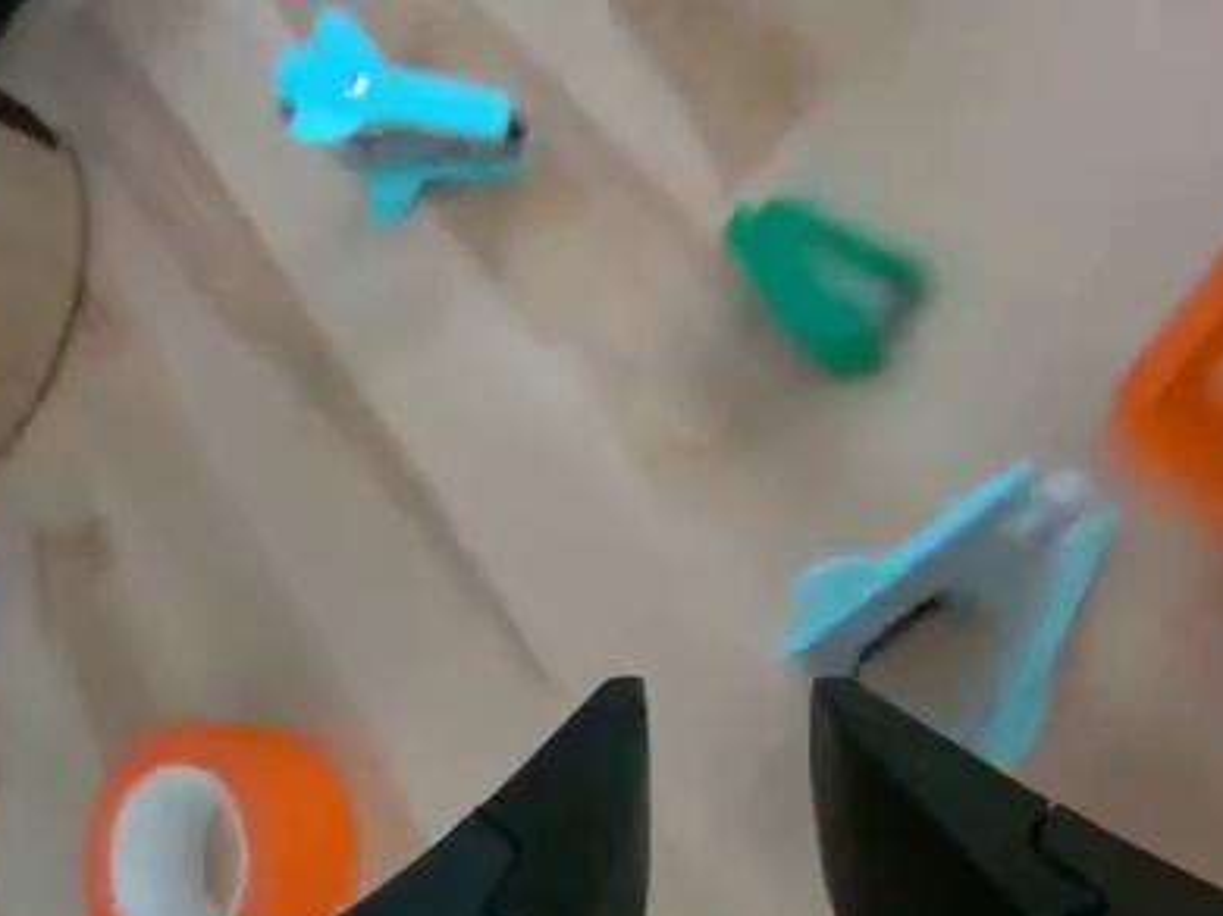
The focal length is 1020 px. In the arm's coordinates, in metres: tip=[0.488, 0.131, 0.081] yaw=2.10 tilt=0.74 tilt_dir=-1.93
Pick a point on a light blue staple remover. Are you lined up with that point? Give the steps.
Light blue staple remover: at (973, 597)
Going straight down, the gripper lands at: (946, 745)
Offset right in the image: about 0.007 m
Offset up in the image: about 0.026 m
Image right, in the arm's axes = (cos(yaw), sin(yaw)) = (cos(2.10), sin(2.10)) = (-0.505, 0.863)
Image up, in the arm's axes = (-sin(yaw), cos(yaw)) = (-0.863, -0.505)
Move = offset right * image right + offset up * image up = 0.007 * (-0.505, 0.863) + 0.026 * (-0.863, -0.505) = (-0.026, -0.007) m
Goal = tip + move = (0.488, 0.131) + (-0.026, -0.007) = (0.462, 0.124) m
Distance to move = sqrt((-0.026)^2 + (-0.007)^2) = 0.027 m
Lined up (within 0.02 m)? 0.027 >= 0.02, so no
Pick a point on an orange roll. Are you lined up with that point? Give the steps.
Orange roll: at (208, 832)
Going straight down, the gripper lands at: (946, 745)
Offset right in the image: about -0.170 m
Offset up in the image: about -0.019 m
Image right, in the arm's axes = (cos(yaw), sin(yaw)) = (cos(2.10), sin(2.10)) = (-0.505, 0.863)
Image up, in the arm's axes = (-sin(yaw), cos(yaw)) = (-0.863, -0.505)
Move = offset right * image right + offset up * image up = -0.170 * (-0.505, 0.863) + (-0.019) * (-0.863, -0.505) = (0.102, -0.137) m
Goal = tip + move = (0.488, 0.131) + (0.102, -0.137) = (0.590, -0.006) m
Distance to move = sqrt(0.102^2 + (-0.137)^2) = 0.171 m
Lined up (within 0.02 m)? 0.171 >= 0.02, so no
